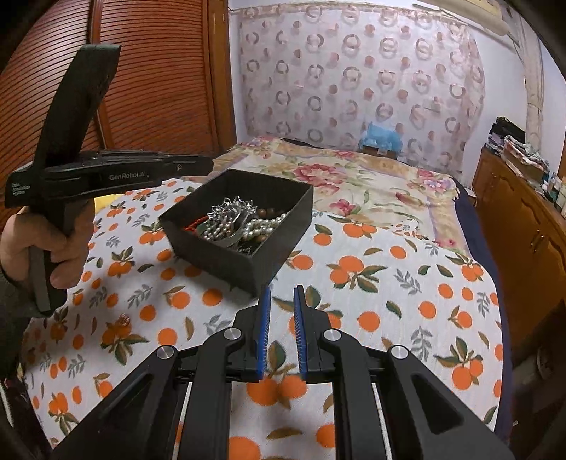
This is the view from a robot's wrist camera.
The point at column 383, row 107 vs the point at column 190, row 306: is the first one farther from the camera? Return JSON. -> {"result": true}
Check whether the point at column 225, row 350 lies at a greater depth than the point at column 275, row 307. Return JSON. -> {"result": false}
How far from the point at column 275, row 307 is the point at column 427, row 354? [m] Round it. Return JSON. -> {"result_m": 0.15}
the point at column 427, row 354 or the point at column 278, row 149 nearer to camera
Return JSON. -> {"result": "point at column 427, row 354"}
distance the point at column 225, row 350 and the point at column 253, row 387
[m] Round it. Return JSON. -> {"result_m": 0.10}
Please tell me the depth of the point at column 253, row 387 as seen from the camera. [m] Round it. Return JSON. -> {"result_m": 0.14}
